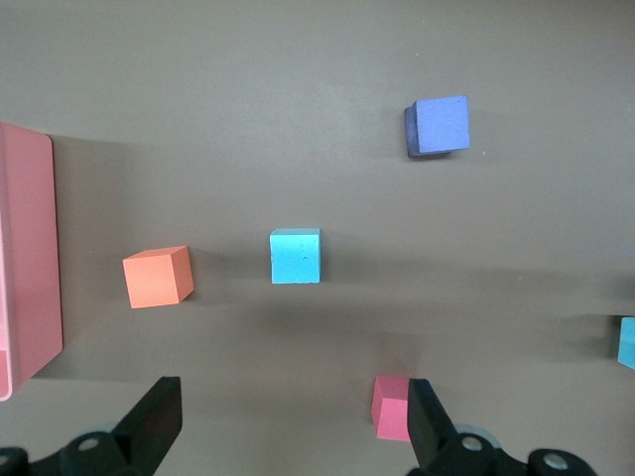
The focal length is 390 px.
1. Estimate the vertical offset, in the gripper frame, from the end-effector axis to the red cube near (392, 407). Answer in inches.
Go 7.0 inches down.
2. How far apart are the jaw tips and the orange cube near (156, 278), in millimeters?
353 millimeters away.
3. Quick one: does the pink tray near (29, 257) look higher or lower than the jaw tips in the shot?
In the shot, the pink tray near (29, 257) appears higher than the jaw tips.
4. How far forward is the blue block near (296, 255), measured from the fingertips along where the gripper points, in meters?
Close to 0.297 meters.
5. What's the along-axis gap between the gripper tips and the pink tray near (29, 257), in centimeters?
Roughly 29.5 centimeters ahead of the tips.
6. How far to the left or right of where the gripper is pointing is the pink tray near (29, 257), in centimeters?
Close to 33.9 centimeters left.
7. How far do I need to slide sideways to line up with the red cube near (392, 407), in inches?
That's 4.0 inches right.
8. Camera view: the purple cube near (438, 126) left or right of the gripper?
Right, I think.
